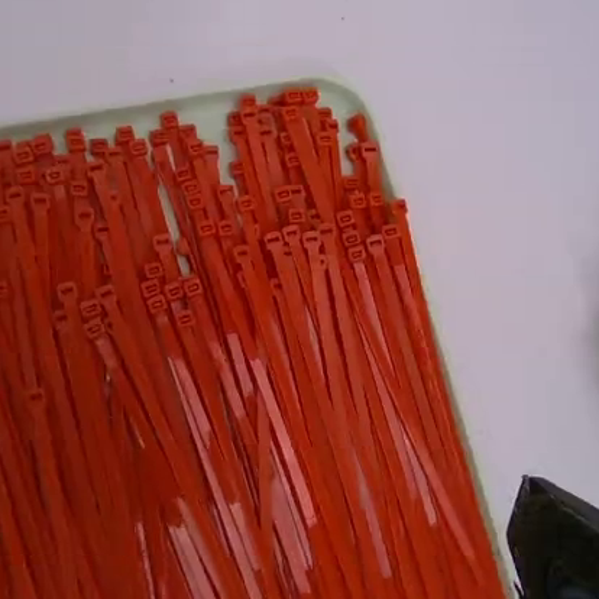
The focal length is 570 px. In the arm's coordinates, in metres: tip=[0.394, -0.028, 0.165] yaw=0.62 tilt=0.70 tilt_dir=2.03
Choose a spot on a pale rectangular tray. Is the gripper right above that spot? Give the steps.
Pale rectangular tray: pixel (220, 104)
Spot straight below the gripper: (187, 464)
Offset right in the picture ≈ 0.017 m
Offset up in the picture ≈ 0.192 m
Picture right, in the arm's axes = (cos(yaw), sin(yaw)) = (cos(0.62), sin(0.62)) = (0.814, 0.581)
Picture up, in the arm's axes = (-sin(yaw), cos(yaw)) = (-0.581, 0.814)
Move = offset right × picture right + offset up × picture up = 0.017 × (0.814, 0.581) + 0.192 × (-0.581, 0.814) = (-0.098, 0.166) m
Goal = tip + move = (0.394, -0.028) + (-0.098, 0.166) = (0.296, 0.138) m
Distance to move = √((-0.098)² + 0.166²) = 0.193 m
Lined up (within 0.02 m)? 0.193 ≥ 0.02, so no
